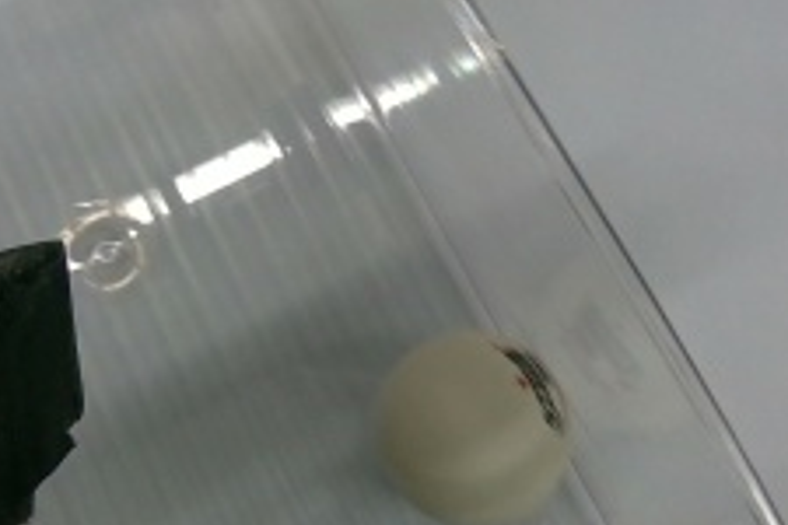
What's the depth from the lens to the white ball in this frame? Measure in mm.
163 mm
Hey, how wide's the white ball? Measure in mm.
40 mm
